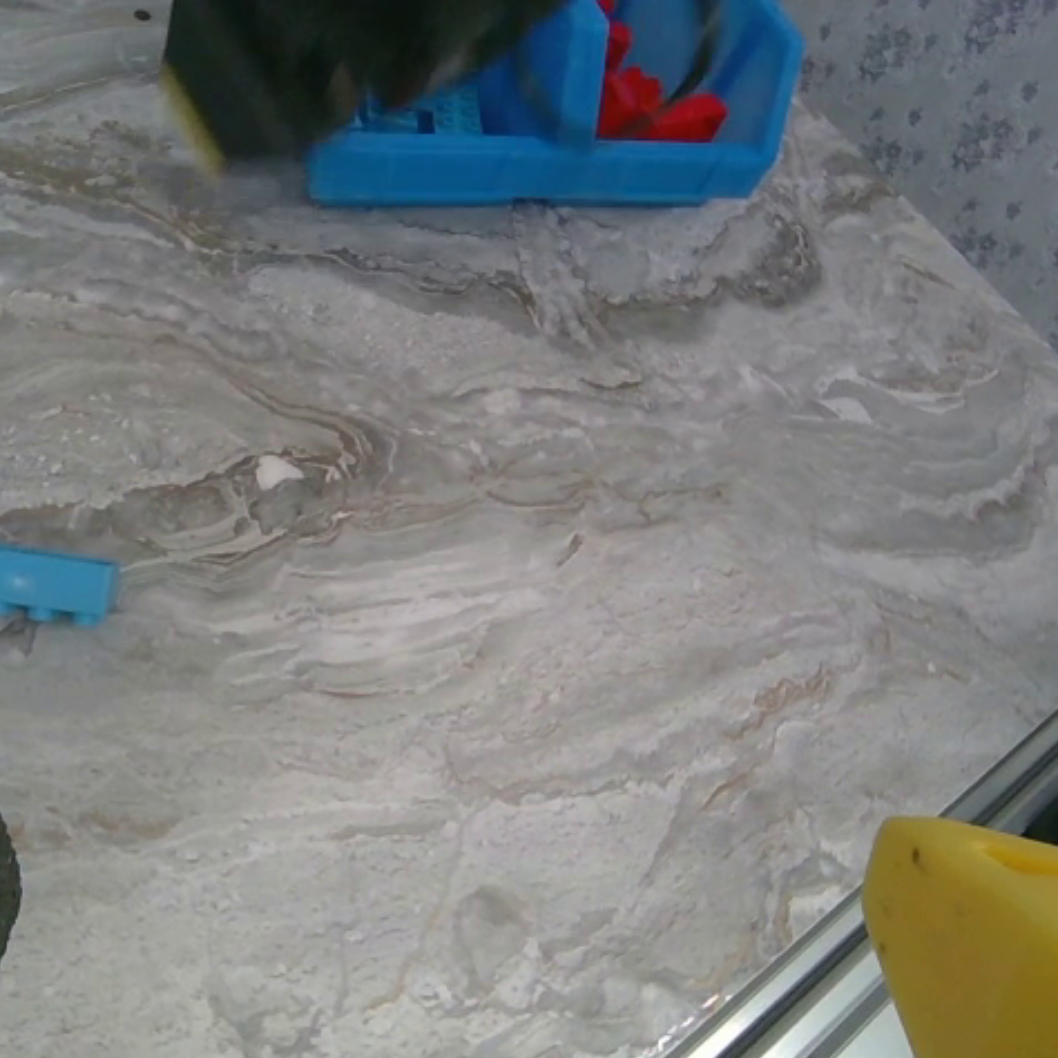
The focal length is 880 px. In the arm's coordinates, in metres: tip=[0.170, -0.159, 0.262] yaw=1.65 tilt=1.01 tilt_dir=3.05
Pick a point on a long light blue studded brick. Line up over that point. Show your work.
Long light blue studded brick: pixel (21, 581)
Spot straight below the gripper: (244, 1004)
Offset right in the image ~ -0.099 m
Offset up in the image ~ 0.135 m
Image right, in the arm's axes = (cos(yaw), sin(yaw)) = (cos(1.65), sin(1.65)) = (-0.079, 0.997)
Image up, in the arm's axes = (-sin(yaw), cos(yaw)) = (-0.997, -0.079)
Move = offset right * image right + offset up * image up = -0.099 * (-0.079, 0.997) + 0.135 * (-0.997, -0.079) = (-0.127, -0.109) m
Goal = tip + move = (0.170, -0.159) + (-0.127, -0.109) = (0.043, -0.268) m
Distance to move = sqrt((-0.127)**2 + (-0.109)**2) = 0.167 m
Lined up before moving (within 0.02 m)? 0.167 >= 0.02, so no
